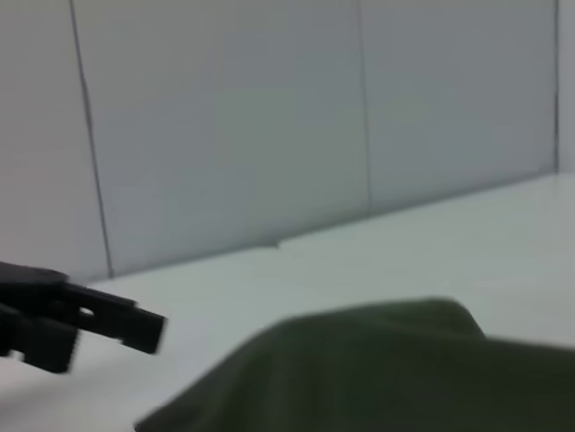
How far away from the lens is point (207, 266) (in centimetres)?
85.9

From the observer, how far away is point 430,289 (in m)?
0.68

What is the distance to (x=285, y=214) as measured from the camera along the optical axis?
3.208 ft

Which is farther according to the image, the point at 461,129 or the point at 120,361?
the point at 461,129

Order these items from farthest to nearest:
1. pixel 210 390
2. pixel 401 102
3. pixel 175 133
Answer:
pixel 401 102 > pixel 175 133 > pixel 210 390

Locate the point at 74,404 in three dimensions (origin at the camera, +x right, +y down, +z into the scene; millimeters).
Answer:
(-143, 126, 504)

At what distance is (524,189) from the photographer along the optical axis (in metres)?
1.14

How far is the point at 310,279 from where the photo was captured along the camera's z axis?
0.76m

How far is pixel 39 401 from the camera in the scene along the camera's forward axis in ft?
1.68

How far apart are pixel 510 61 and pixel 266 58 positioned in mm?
446

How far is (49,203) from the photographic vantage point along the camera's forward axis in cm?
80.1

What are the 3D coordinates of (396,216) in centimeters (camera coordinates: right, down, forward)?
(15.5, 0.1, 104.8)

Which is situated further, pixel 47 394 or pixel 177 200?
pixel 177 200

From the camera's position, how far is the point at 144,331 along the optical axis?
0.48 metres

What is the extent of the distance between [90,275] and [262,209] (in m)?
0.23

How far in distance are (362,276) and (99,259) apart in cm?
30.1

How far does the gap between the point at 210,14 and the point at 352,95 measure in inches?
9.17

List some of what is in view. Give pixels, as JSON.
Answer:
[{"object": "shirt", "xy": [438, 414]}]
